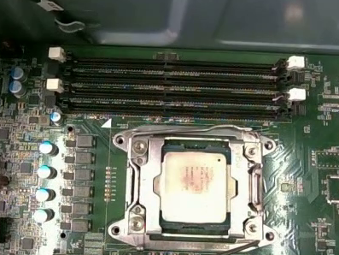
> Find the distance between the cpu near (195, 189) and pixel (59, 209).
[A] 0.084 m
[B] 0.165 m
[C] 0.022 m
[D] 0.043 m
A
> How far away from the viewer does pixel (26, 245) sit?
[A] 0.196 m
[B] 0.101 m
A
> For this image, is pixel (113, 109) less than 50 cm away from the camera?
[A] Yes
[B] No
A
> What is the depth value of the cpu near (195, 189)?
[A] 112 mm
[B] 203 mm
B
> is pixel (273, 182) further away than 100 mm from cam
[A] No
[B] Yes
B
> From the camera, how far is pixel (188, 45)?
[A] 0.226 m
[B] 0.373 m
A
